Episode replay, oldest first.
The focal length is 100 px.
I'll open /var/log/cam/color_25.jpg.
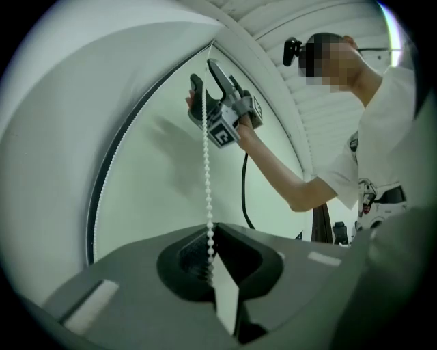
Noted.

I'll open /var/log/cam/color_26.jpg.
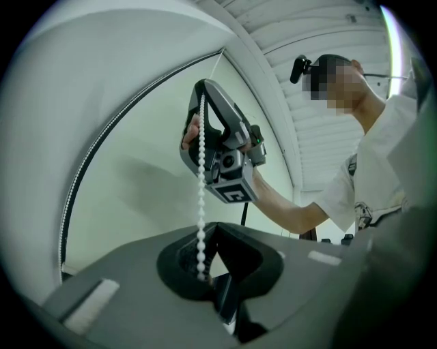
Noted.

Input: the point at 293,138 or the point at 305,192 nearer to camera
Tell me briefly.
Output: The point at 293,138, I think.
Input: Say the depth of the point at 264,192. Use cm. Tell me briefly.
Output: Somewhere near 21.7 cm.
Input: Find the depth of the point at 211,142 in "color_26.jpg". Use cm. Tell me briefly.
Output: About 16.8 cm.
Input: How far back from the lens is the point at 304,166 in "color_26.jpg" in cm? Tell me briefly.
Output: 201.7 cm.
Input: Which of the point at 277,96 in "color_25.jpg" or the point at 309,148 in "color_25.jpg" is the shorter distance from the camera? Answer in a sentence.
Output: The point at 277,96 in "color_25.jpg" is nearer.
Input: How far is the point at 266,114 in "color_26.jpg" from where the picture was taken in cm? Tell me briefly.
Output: 108.1 cm or so.
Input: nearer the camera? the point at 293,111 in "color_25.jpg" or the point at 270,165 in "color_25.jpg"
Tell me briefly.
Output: The point at 270,165 in "color_25.jpg", by the look of it.
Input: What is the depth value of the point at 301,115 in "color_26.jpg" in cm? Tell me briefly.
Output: 115.4 cm, roughly.
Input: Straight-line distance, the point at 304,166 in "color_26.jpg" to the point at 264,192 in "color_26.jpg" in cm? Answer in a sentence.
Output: I get 265.6 cm.
